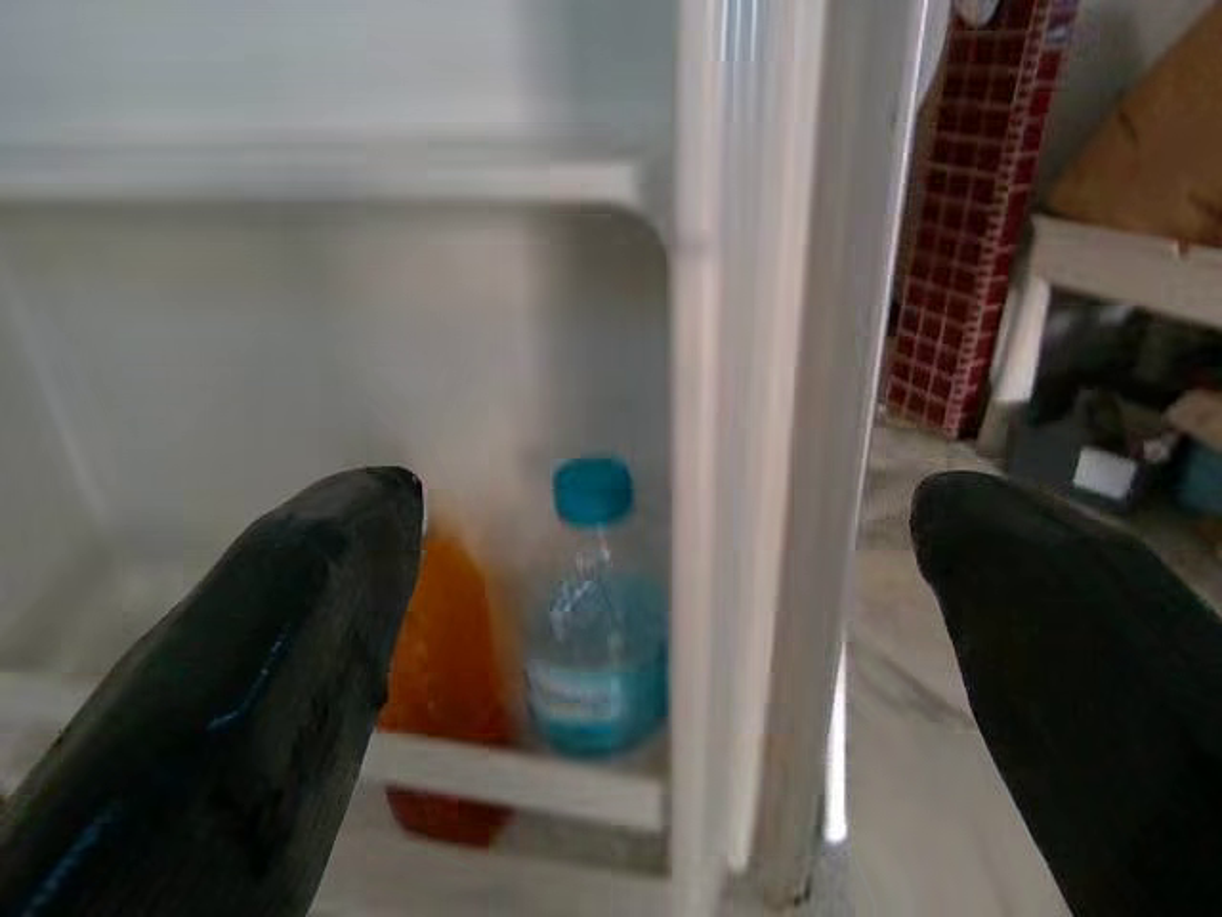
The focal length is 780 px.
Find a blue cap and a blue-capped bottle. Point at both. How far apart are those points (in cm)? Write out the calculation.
Blue cap: at (592, 488), depth ≈ 25.8 cm
Blue-capped bottle: at (596, 635), depth ≈ 27.3 cm
Difference across the image ≈ 5.3 cm
Depth difference = 27.3 - 25.8 = 1.5 cm
Straight-line distance = √(difference across the image² + depth difference²) = √(5.3² + 1.5²) = 5.5 cm
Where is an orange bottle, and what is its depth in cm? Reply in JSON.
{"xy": [447, 686], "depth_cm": 31.6}
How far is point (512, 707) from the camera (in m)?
0.321
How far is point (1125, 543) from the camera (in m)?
0.076
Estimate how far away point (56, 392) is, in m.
0.348
